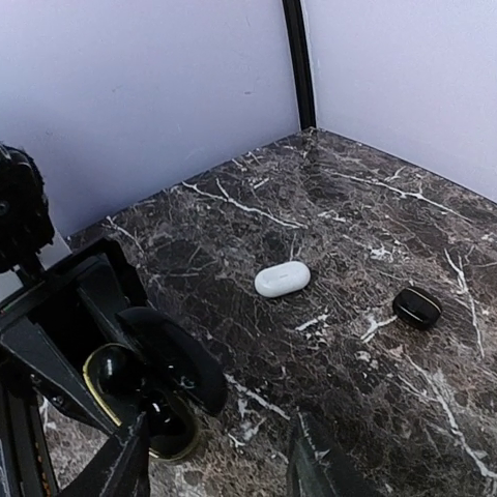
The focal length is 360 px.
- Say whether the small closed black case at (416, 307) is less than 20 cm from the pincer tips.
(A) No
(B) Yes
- A
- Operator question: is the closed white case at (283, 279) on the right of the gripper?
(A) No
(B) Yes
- B
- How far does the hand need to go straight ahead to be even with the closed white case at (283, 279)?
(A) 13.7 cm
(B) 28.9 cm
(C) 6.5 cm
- B
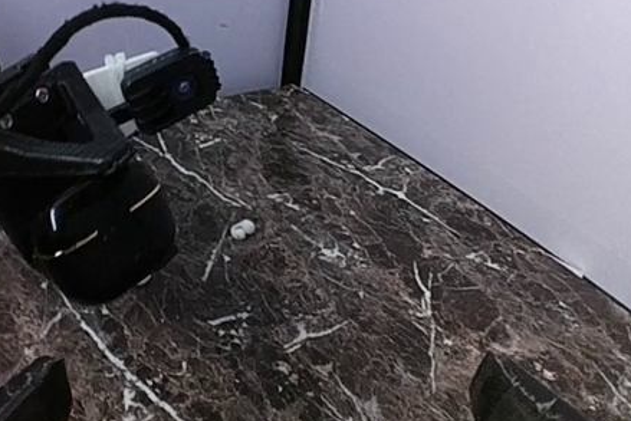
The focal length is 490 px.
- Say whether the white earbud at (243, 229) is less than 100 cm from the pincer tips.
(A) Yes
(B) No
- A
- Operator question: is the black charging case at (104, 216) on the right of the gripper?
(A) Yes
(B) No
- B
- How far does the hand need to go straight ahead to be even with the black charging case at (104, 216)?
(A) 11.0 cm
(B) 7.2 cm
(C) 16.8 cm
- B
